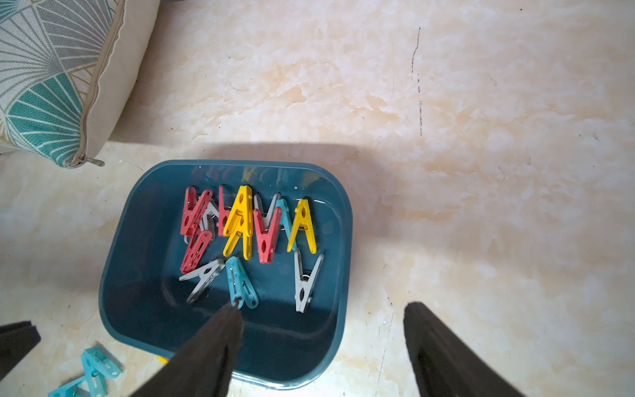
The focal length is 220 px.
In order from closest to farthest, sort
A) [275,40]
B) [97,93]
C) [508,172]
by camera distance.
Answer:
[508,172] < [97,93] < [275,40]

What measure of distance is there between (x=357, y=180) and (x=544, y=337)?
205 millimetres

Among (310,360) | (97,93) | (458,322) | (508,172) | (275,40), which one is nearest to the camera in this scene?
(310,360)

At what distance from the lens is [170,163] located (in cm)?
24.2

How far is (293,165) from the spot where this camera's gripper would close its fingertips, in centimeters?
13.4

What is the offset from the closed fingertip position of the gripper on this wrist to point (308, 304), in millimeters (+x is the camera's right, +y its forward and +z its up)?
(-10, 134, -53)

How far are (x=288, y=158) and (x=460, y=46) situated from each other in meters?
0.246

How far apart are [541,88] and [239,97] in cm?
37.1

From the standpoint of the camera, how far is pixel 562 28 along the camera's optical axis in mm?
248

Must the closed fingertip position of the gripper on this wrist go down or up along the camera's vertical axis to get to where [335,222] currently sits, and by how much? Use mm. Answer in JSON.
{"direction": "up", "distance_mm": 24}

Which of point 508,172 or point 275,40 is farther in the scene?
point 275,40

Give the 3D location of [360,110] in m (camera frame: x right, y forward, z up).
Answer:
(0.054, 0.280, 0.101)

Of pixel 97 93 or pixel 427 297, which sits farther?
pixel 97 93

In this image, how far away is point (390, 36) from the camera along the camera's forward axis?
298 millimetres

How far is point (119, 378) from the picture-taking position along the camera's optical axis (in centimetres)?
26.1

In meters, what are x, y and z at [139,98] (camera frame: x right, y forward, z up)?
(-0.312, 0.385, 0.158)

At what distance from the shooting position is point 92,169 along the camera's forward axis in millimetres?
366

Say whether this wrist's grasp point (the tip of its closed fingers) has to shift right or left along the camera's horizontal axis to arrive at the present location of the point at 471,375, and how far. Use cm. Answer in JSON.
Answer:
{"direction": "right", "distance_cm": 4.0}

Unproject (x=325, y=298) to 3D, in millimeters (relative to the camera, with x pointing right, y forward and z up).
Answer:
(7, 226, -97)

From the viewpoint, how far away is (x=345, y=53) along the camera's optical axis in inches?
12.13

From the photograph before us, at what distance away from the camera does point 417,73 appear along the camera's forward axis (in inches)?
10.84

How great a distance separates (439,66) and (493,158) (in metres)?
0.123

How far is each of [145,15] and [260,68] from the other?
0.207 meters

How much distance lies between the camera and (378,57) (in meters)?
0.294

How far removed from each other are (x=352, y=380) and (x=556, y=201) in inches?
9.68

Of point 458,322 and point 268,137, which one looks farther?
point 268,137

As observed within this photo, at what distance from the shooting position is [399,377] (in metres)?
0.199
